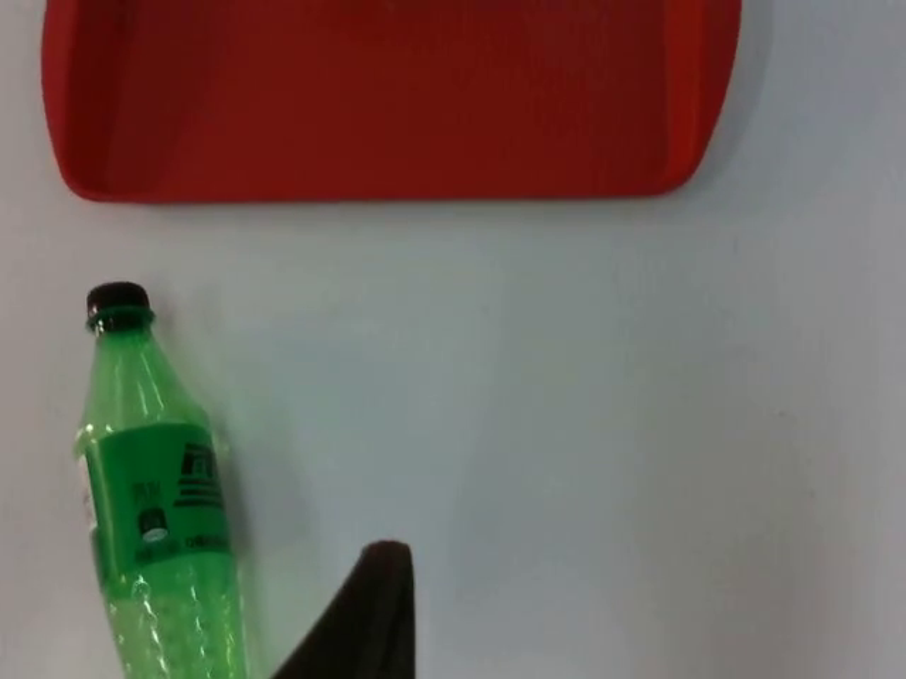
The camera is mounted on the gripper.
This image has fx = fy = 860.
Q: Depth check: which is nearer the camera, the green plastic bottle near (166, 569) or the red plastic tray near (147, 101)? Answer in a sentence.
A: Pretty sure it's the green plastic bottle.
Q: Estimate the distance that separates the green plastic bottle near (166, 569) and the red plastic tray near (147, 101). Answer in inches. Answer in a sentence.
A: It's about 11.3 inches.
